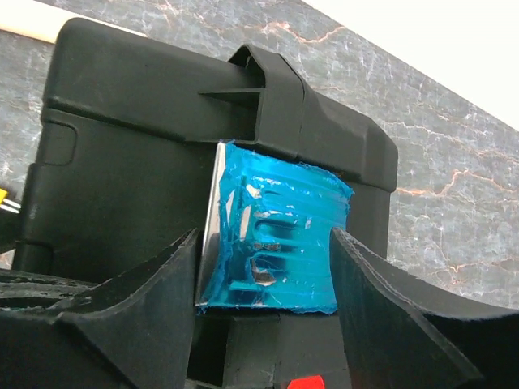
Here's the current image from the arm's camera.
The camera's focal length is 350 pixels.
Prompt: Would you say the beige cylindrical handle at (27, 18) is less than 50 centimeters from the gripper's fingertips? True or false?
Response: true

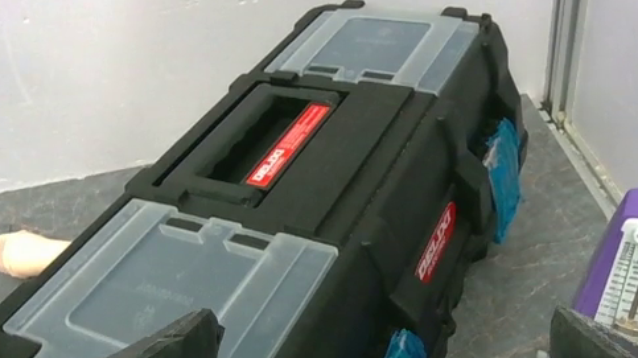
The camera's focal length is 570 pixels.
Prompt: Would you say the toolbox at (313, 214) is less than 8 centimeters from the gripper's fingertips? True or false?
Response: false

